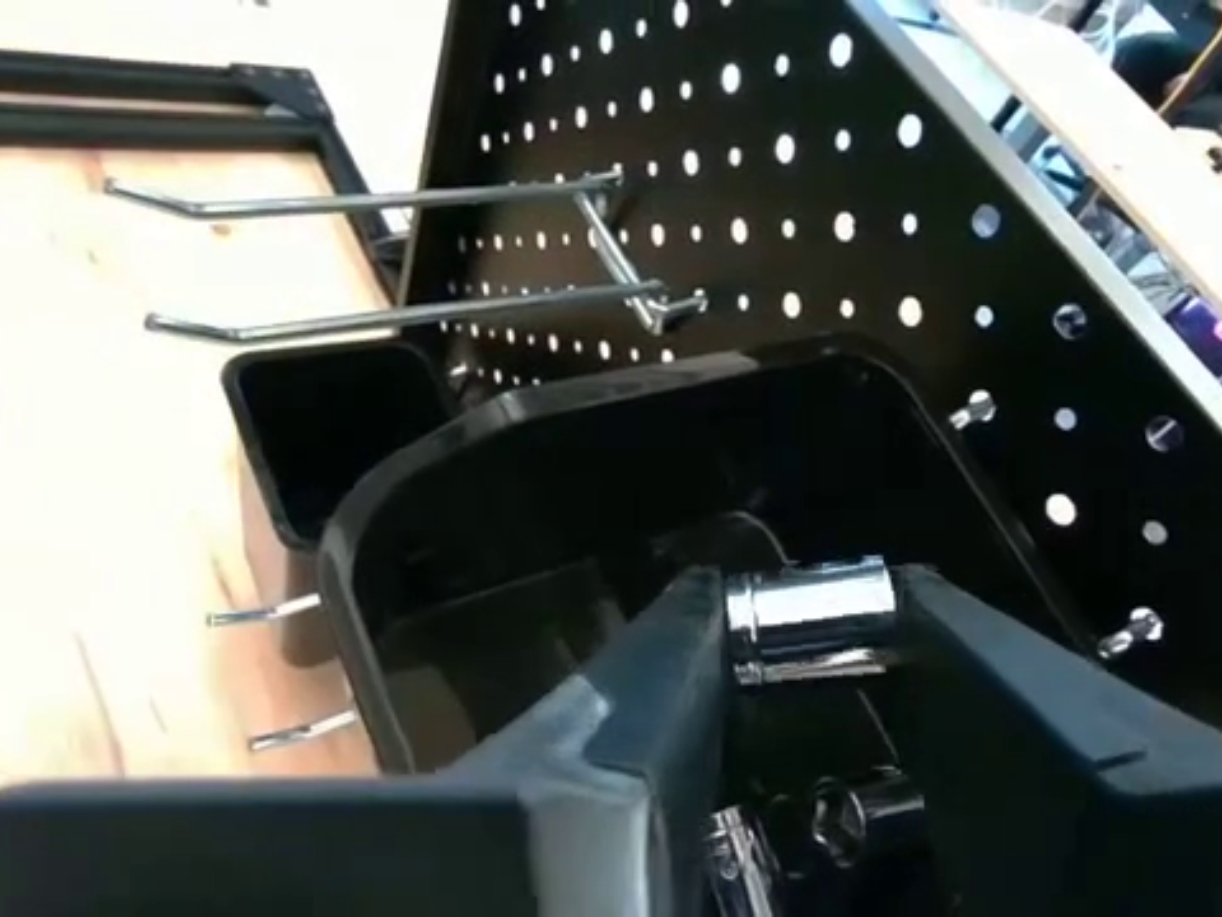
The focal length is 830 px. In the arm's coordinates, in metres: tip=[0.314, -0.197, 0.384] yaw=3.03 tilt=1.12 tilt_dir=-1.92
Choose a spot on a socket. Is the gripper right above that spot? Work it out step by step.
Socket: pixel (813, 617)
Where the gripper would land: (816, 603)
Offset right in the image ≈ -0.002 m
Offset up in the image ≈ -0.005 m
Image right, in the arm's axes = (cos(yaw), sin(yaw)) = (cos(3.03), sin(3.03)) = (-0.994, 0.111)
Image up, in the arm's axes = (-sin(yaw), cos(yaw)) = (-0.111, -0.994)
Move = offset right × image right + offset up × image up = -0.002 × (-0.994, 0.111) + (-0.005) × (-0.111, -0.994) = (0.003, 0.005) m
Goal = tip + move = (0.314, -0.197) + (0.003, 0.005) = (0.317, -0.192) m
Distance to move = √(0.003² + 0.005²) = 0.006 m
Lined up (within 0.02 m)? 0.006 < 0.02, so yes
